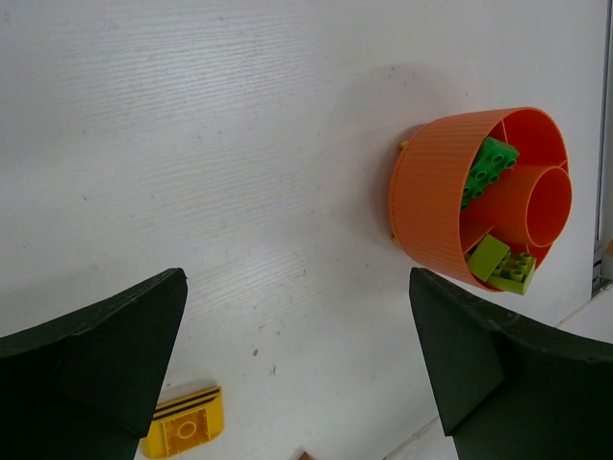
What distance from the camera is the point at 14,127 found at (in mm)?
210

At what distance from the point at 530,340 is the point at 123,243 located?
0.24m

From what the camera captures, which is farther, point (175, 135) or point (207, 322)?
point (207, 322)

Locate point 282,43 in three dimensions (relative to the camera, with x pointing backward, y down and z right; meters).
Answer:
(-0.278, -0.137, -0.018)

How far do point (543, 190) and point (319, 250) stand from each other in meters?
0.19

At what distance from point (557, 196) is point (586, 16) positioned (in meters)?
0.33

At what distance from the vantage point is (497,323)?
3.39 inches

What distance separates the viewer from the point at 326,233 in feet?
1.08

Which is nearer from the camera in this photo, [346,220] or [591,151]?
[346,220]

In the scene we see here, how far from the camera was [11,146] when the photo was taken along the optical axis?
0.691ft

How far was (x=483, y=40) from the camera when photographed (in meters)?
0.38

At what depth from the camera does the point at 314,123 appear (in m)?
0.30

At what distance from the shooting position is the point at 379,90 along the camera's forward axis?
1.078 feet

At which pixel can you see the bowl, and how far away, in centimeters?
(432, 211), 28.6 centimeters

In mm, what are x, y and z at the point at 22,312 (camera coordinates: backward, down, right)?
(-227, 50, -172)

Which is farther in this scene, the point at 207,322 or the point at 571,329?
the point at 571,329

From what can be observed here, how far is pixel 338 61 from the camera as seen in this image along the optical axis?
0.30m

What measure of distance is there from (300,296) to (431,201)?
13.4cm
